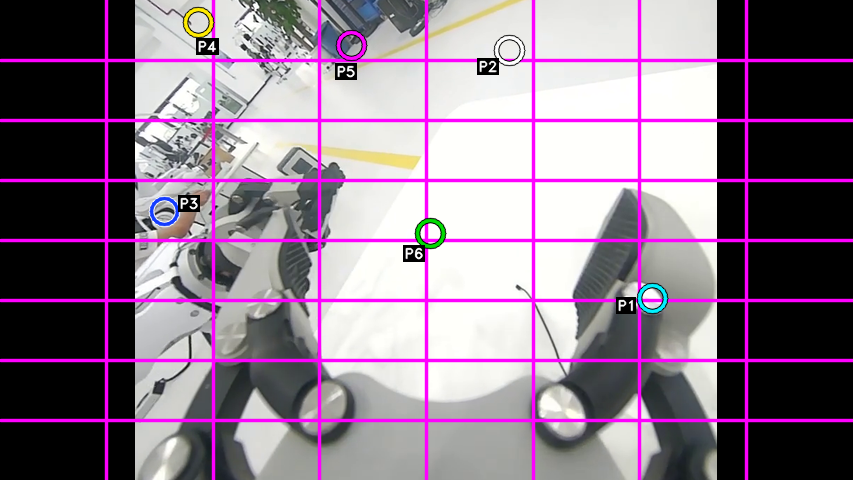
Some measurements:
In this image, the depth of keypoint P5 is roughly 4.90 m.
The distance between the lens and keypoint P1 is 0.07 m.
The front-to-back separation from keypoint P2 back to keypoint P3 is 0.61 m.
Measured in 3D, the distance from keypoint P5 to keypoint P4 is 2.70 m.
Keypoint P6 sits 0.47 m from the camera.
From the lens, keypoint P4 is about 5.09 m away.
